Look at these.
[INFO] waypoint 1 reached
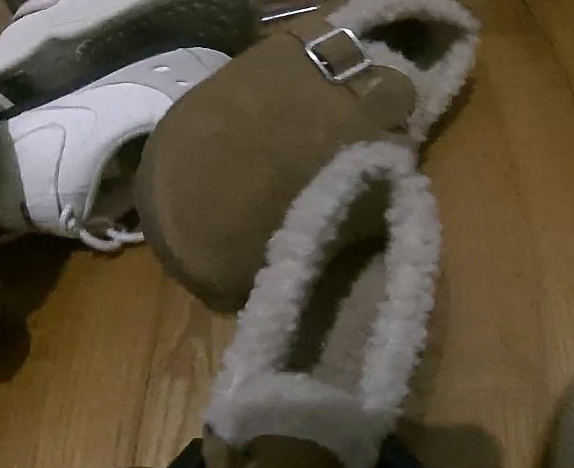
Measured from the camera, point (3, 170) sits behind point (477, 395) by 0.055 metres.
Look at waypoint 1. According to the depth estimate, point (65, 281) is 0.282 metres from the camera.
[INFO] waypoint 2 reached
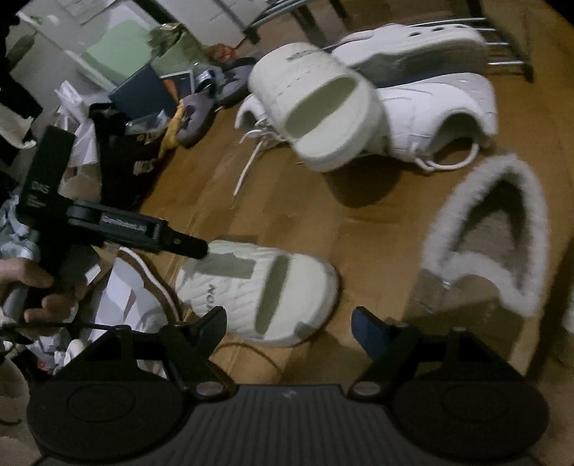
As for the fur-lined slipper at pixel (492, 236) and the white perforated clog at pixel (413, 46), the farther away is the white perforated clog.
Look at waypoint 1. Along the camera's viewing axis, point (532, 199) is 0.252 metres out.
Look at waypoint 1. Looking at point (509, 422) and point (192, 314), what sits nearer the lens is point (509, 422).
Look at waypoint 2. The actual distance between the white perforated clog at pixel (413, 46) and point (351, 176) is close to 0.202 metres.
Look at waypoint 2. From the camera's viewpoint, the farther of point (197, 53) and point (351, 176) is point (197, 53).
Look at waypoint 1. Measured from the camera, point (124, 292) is 0.267 metres away.
